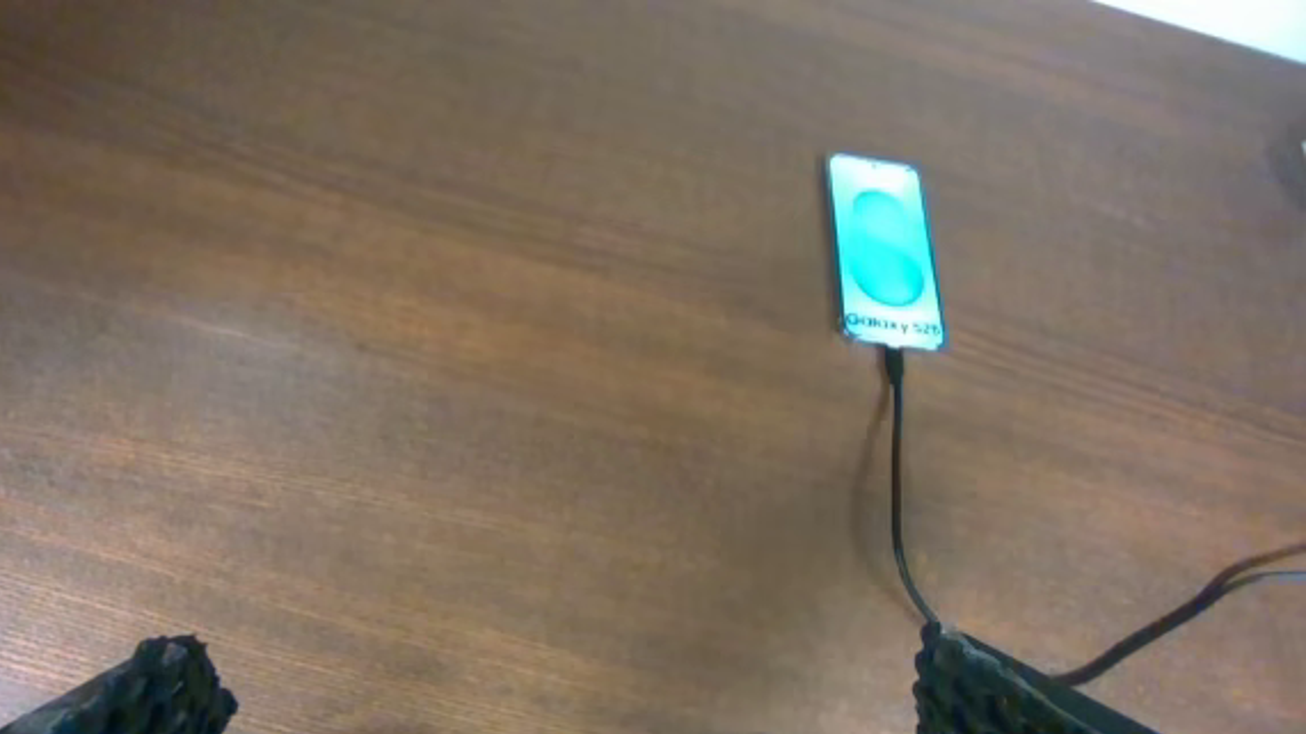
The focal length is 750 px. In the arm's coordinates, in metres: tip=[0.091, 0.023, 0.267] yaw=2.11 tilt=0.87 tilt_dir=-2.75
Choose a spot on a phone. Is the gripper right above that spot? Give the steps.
Phone: at (890, 316)
Going straight down, the gripper lands at: (466, 712)
Gap right in the picture ≈ 0.253 m
Gap up in the picture ≈ 0.239 m
Picture right, in the arm's axes = (cos(yaw), sin(yaw)) = (cos(2.11), sin(2.11)) = (-0.513, 0.858)
Picture up, in the arm's axes = (-sin(yaw), cos(yaw)) = (-0.858, -0.513)
Move = gap right · picture right + gap up · picture up = 0.253 · (-0.513, 0.858) + 0.239 · (-0.858, -0.513) = (-0.335, 0.094) m
Goal = tip + move = (0.091, 0.023) + (-0.335, 0.094) = (-0.244, 0.117) m
Distance to move = √((-0.335)² + 0.094²) = 0.348 m
Lined up (within 0.02 m)? 0.348 ≥ 0.02, so no
